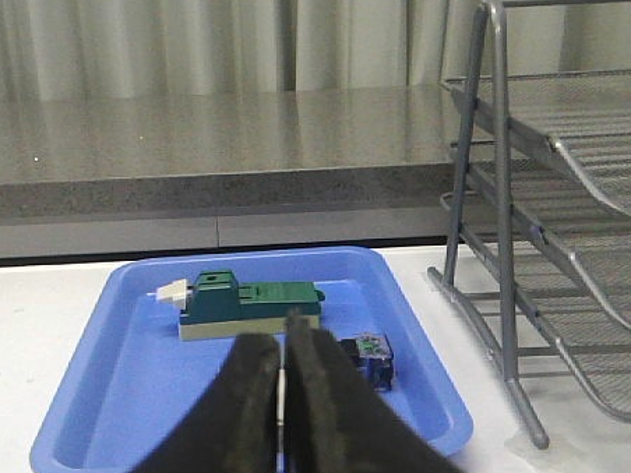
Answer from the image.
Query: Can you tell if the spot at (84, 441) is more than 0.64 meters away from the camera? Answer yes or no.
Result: No.
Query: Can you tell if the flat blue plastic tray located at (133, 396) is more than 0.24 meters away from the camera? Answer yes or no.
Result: Yes.
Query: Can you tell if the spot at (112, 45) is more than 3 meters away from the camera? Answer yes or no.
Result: No.
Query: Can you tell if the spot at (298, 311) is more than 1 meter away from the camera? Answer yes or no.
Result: No.
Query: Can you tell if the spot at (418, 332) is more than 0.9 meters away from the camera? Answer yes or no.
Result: No.
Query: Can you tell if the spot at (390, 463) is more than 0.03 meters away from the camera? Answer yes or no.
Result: Yes.
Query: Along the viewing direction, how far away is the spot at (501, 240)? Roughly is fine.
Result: Approximately 0.48 meters.
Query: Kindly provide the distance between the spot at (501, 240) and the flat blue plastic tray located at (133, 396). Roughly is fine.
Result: Approximately 0.29 meters.
